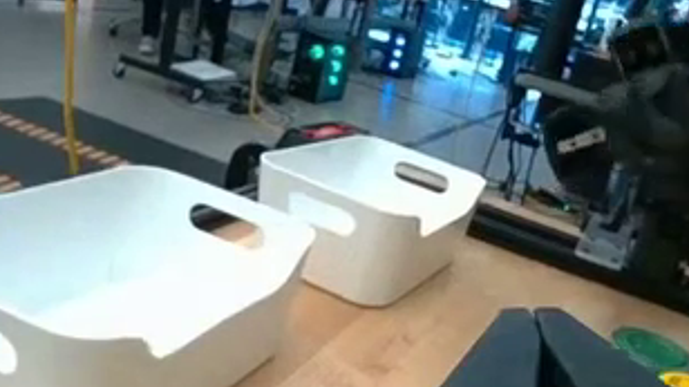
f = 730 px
### distance camera the point at (343,5)
Answer in cm.
Roughly 550.2 cm

### distance camera the point at (571,242)
Answer in cm.
Roughly 76.7 cm

### distance camera the point at (280,240)
Answer in cm.
Roughly 46.6 cm

### distance camera the point at (656,121)
Answer in cm.
Roughly 50.0 cm

### distance camera the point at (363,383)
Answer in cm.
Roughly 45.4 cm

### distance camera the point at (614,144)
Answer in cm.
Roughly 51.3 cm

### Depth estimate for the point at (244,316), please. Answer in cm.
Roughly 40.0 cm

